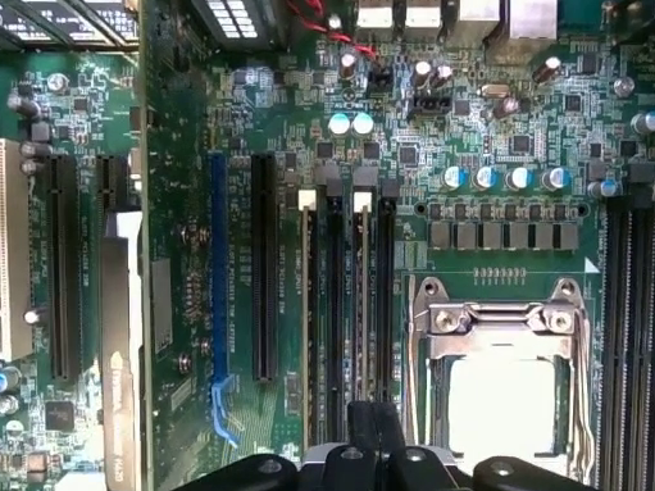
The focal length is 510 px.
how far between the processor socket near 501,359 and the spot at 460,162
8.1 centimeters
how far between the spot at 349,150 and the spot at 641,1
12.1 centimeters
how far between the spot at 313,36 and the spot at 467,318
12.9 centimeters
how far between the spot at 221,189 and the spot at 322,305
6.3 centimeters
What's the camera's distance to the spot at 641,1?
18.7 centimeters
